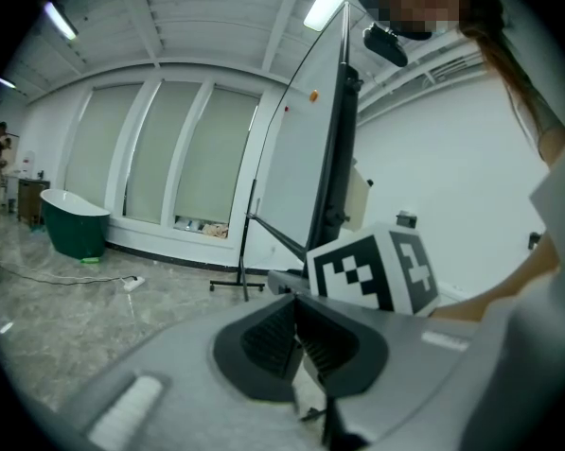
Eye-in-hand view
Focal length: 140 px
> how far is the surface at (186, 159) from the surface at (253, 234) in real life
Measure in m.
approximately 1.24 metres
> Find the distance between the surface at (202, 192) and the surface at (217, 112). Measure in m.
approximately 1.10 metres
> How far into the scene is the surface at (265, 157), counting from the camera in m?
approximately 1.67 metres
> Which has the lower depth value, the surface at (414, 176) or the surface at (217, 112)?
the surface at (414, 176)
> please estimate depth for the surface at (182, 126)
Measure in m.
approximately 1.39 metres
